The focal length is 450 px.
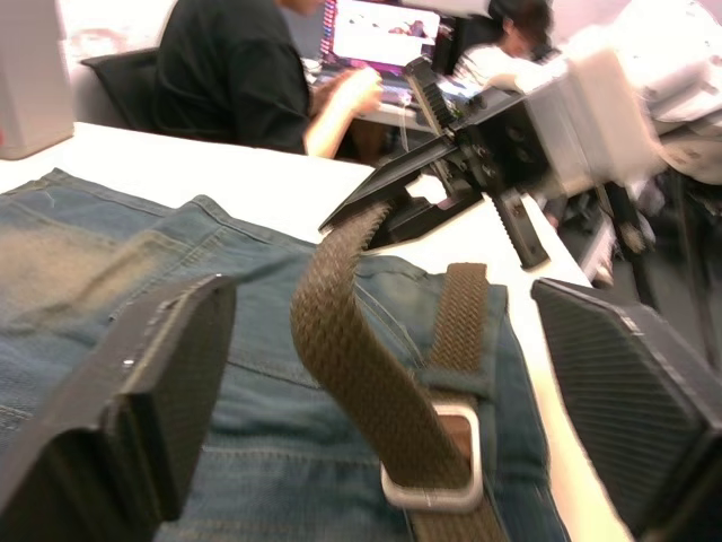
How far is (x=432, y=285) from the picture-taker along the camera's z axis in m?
0.38

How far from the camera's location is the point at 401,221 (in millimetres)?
206

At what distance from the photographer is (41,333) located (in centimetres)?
27.9

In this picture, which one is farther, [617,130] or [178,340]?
[617,130]

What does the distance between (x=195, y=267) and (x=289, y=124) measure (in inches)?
21.95

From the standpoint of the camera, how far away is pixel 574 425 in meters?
0.09

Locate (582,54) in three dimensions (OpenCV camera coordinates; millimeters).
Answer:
(73, -70, 141)

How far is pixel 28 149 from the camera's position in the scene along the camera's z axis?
526 millimetres

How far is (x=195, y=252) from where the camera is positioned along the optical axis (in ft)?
1.26

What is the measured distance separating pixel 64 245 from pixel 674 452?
1.405 feet

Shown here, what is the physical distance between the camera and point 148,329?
6.7cm

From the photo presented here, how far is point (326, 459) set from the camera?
0.23 m

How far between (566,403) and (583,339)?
1.6cm

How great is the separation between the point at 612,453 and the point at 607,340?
0.75 inches

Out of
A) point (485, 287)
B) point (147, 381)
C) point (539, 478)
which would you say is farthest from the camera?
point (485, 287)

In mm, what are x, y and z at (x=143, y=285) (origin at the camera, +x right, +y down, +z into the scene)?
(-162, 10, 337)

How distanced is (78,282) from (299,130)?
609 millimetres

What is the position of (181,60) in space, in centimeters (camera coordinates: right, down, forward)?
(-33.1, -39.9, 83.0)

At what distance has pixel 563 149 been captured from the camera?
0.528ft

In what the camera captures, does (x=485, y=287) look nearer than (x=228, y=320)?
No

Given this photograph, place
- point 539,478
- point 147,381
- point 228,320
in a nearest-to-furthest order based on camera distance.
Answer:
1. point 147,381
2. point 228,320
3. point 539,478

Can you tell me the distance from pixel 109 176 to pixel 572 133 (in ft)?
1.68
